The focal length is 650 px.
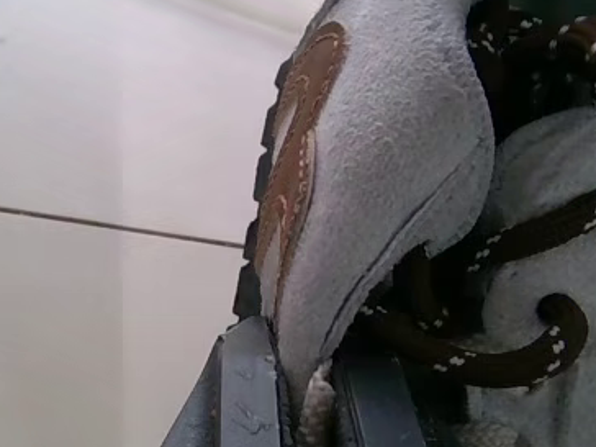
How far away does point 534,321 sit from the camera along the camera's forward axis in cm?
8.2

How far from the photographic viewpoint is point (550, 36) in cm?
8.7

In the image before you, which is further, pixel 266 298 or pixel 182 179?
pixel 182 179

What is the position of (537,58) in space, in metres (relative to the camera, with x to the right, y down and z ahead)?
(0.030, -0.021, 0.087)

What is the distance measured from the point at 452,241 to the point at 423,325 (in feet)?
0.037

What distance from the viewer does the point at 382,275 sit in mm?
76

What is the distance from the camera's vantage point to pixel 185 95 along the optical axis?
0.246m

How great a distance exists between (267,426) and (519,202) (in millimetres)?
42

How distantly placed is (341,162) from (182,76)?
187 millimetres

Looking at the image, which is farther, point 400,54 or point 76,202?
point 76,202

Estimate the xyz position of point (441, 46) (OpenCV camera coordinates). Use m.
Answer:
(0.016, -0.019, 0.075)

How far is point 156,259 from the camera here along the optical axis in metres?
0.205

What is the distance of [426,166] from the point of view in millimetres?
74

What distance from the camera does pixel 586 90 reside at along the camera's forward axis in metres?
0.086

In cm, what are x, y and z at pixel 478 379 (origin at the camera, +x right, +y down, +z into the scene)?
(2.1, 1.9, 7.8)

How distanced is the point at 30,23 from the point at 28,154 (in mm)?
55

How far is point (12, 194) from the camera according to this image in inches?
7.44

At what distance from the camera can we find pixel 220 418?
0.066 m

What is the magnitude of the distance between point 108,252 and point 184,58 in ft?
0.310

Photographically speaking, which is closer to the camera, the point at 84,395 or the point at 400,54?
the point at 400,54

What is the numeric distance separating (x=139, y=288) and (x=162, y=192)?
0.039 meters
